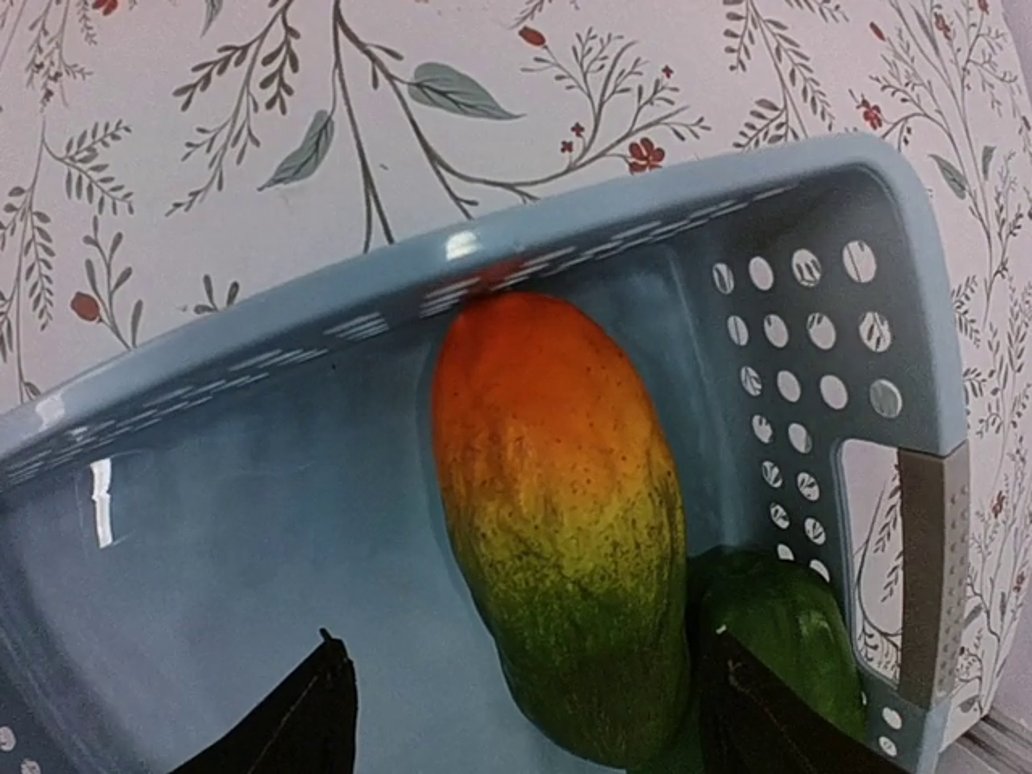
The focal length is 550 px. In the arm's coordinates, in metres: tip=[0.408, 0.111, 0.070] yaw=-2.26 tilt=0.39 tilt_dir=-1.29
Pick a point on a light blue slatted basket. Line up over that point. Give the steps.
Light blue slatted basket: pixel (220, 495)
Spot straight below the gripper: (513, 636)
Gap right in the picture ≈ -0.071 m
Gap up in the picture ≈ 0.018 m
Picture right, in the arm's axes = (cos(yaw), sin(yaw)) = (cos(-2.26), sin(-2.26)) = (-0.636, -0.772)
Picture up, in the arm's axes = (-sin(yaw), cos(yaw)) = (0.772, -0.636)
Move = gap right * picture right + gap up * picture up = -0.071 * (-0.636, -0.772) + 0.018 * (0.772, -0.636) = (0.059, 0.043) m
New position = tip + move = (0.408, 0.111) + (0.059, 0.043) = (0.467, 0.154) m
Length of the move = sqrt(0.059^2 + 0.043^2) = 0.073 m
Lined up already (within 0.02 m)? 0.073 >= 0.02, so no
